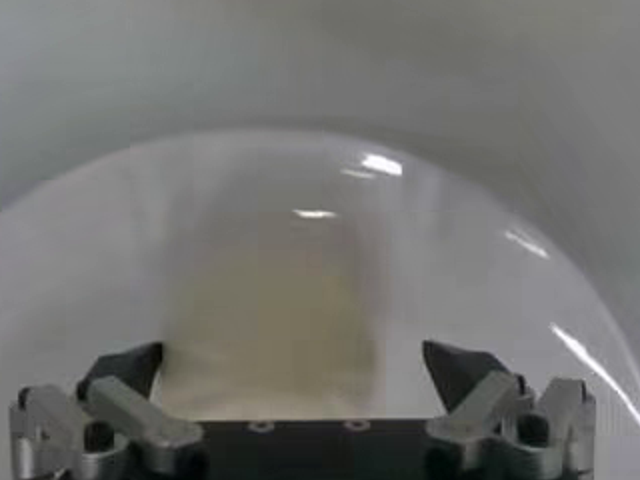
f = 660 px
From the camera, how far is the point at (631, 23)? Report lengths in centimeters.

28.4 cm.

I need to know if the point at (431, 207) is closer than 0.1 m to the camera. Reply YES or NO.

NO.

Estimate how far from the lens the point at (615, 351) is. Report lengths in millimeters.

261 mm.

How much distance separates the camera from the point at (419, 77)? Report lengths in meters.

0.264 m.

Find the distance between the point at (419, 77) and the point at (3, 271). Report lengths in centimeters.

17.2 cm.

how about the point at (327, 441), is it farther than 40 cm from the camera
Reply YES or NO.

NO.

